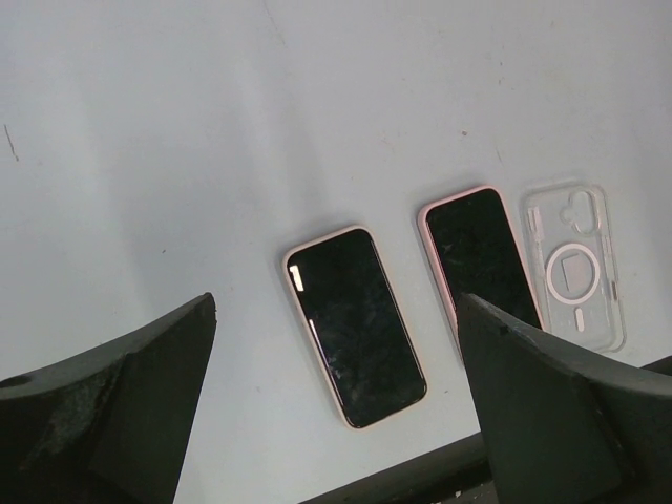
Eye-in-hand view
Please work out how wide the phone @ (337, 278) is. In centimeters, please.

7.1 centimeters wide.

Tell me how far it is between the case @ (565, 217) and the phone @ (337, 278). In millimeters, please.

approx 214 millimeters

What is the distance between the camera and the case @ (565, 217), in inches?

Depth: 14.2 inches.

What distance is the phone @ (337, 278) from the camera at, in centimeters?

Somewhere near 31.1 centimeters.

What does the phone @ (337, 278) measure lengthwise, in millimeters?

I'd put the phone @ (337, 278) at 147 millimeters.

